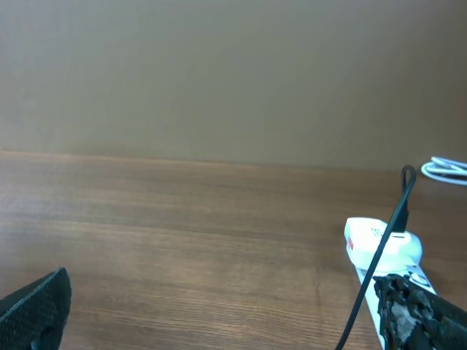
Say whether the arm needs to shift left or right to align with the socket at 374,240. Right.
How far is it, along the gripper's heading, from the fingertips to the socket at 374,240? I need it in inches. 7.9 inches in the pointing direction.
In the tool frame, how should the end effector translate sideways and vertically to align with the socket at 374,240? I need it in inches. It's 6.0 inches to the right and 5.2 inches down.
